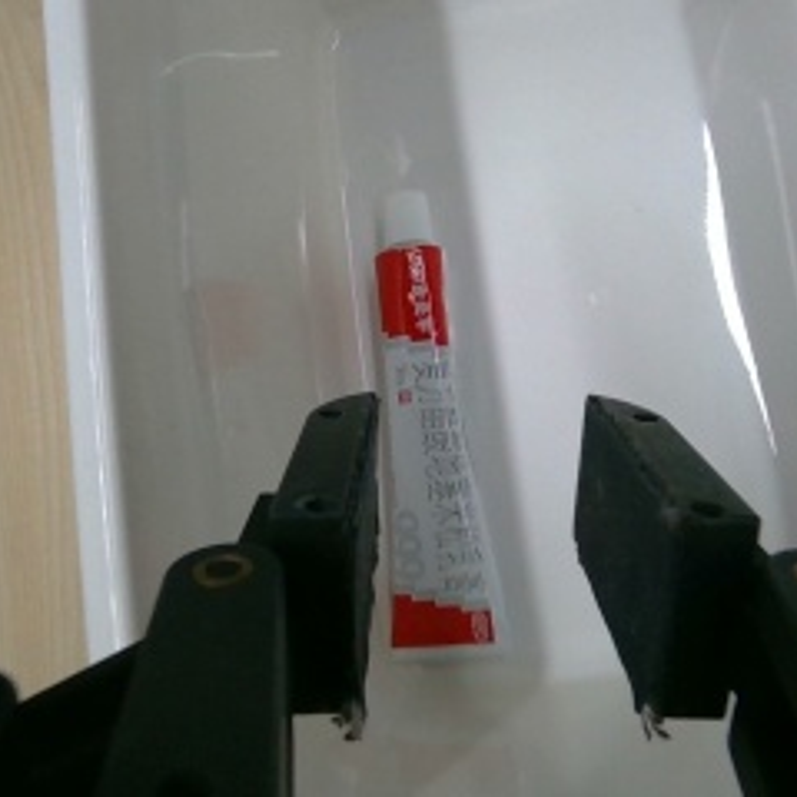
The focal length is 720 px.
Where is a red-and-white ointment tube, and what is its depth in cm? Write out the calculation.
Location: (446, 589)
Edges: (423, 195), (448, 653)
Apparent span = sqrt((448 - 423)^2 + (653 - 195)^2) = 459 px
Physical span: about 13.4 cm
Depth = focal length * physical span / apparent span = 720 * 13.4 / 459 = 21.0 cm
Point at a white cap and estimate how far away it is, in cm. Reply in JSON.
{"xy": [406, 220], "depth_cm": 21.3}
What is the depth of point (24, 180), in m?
0.259
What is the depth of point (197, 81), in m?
0.252
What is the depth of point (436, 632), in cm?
20.6
